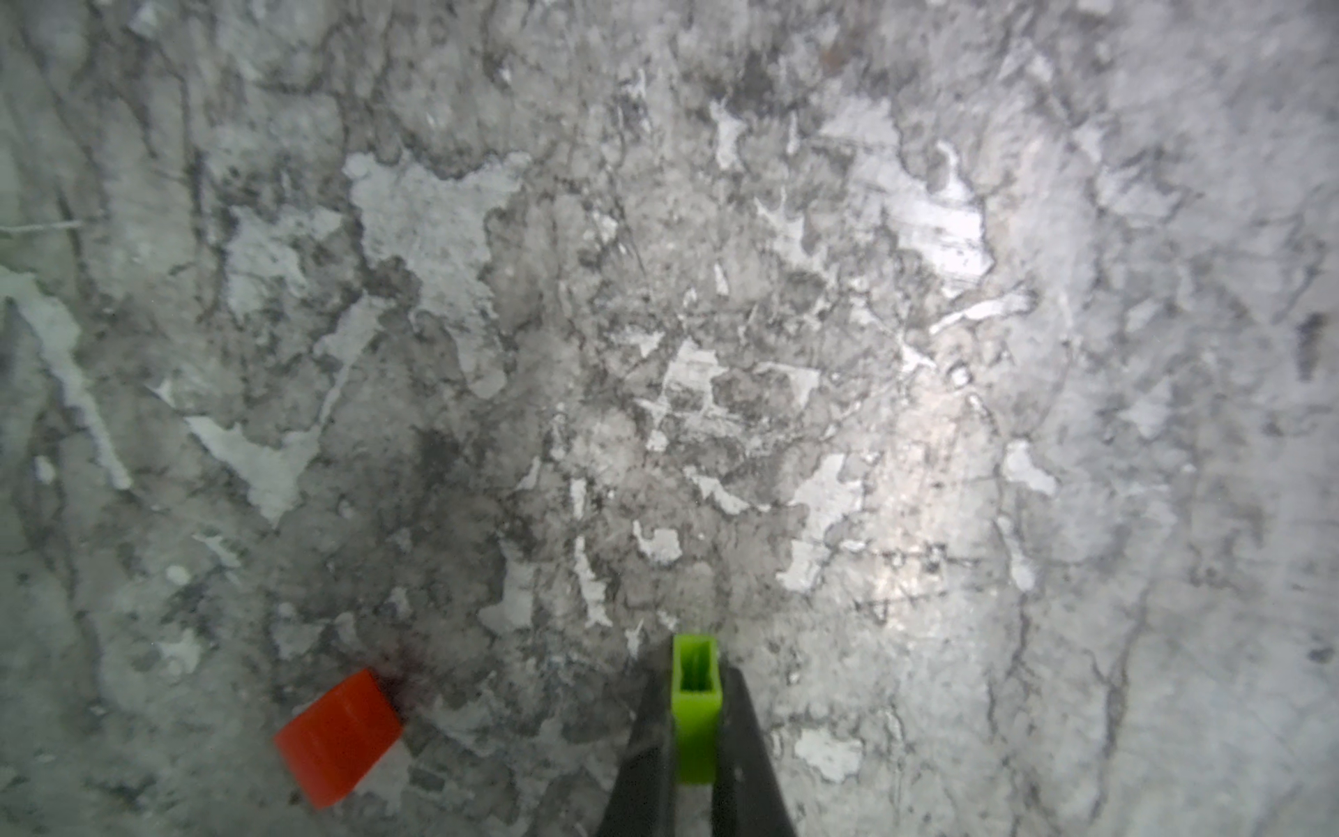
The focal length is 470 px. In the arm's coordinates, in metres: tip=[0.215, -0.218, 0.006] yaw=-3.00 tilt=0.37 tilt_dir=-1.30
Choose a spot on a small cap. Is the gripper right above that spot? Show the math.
Small cap: pixel (332, 742)
Where the gripper would land: (684, 690)
Offset right in the image ~ -0.066 m
Offset up in the image ~ -0.004 m
Image right, in the arm's axes = (cos(yaw), sin(yaw)) = (cos(-3.00), sin(-3.00)) = (-0.990, -0.141)
Image up, in the arm's axes = (-sin(yaw), cos(yaw)) = (0.141, -0.990)
Move = offset right * image right + offset up * image up = -0.066 * (-0.990, -0.141) + (-0.004) * (0.141, -0.990) = (0.065, 0.013) m
New position = tip + move = (0.215, -0.218) + (0.065, 0.013) = (0.280, -0.205) m
Length of the move = sqrt(0.065**2 + 0.013**2) = 0.066 m
Lined up (within 0.02 m)? 0.066 >= 0.02, so no
